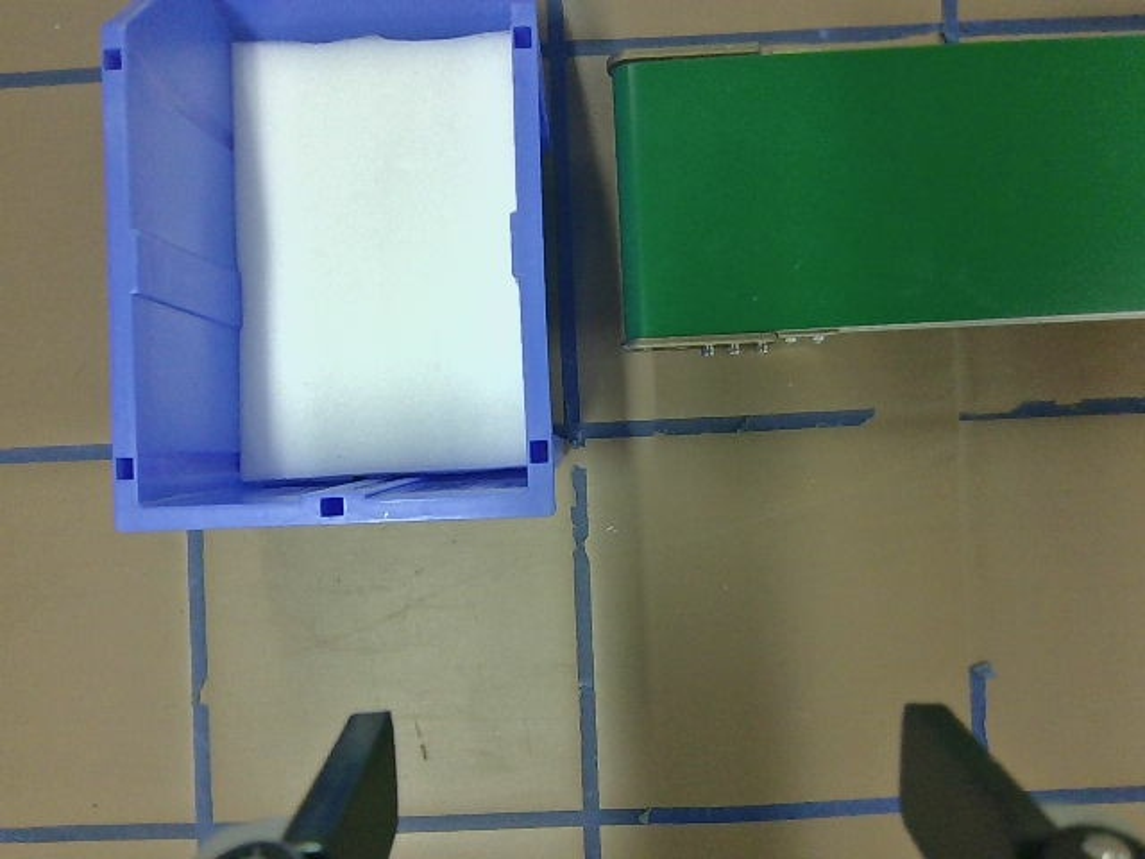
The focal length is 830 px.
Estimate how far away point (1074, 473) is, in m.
0.507
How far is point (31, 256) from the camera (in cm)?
52.6
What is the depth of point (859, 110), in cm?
44.6
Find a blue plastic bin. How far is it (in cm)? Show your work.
Pixel: (176, 308)
Edge pixels: (111, 266), (543, 252)
Size in pixels = sqrt((543 - 111)**2 + (266 - 252)**2) = 432 px
Physical size ~ 21.3 cm
Distance from the camera = focal length * physical size / size in pixels = 830 * 21.3 / 432 = 40.9 cm
